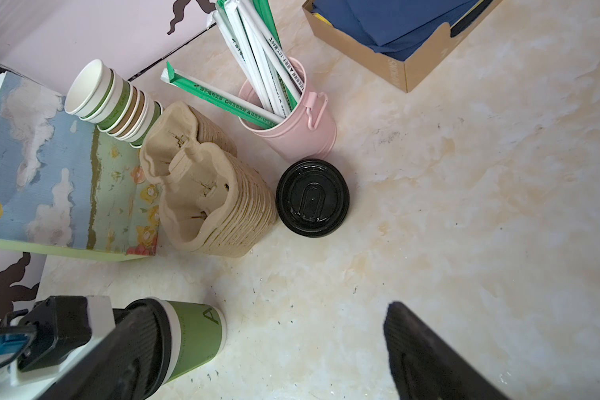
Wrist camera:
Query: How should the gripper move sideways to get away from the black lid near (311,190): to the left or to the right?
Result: left
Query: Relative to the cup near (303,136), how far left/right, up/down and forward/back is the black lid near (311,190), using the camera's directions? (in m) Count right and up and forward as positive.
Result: [+0.013, -0.063, +0.023]
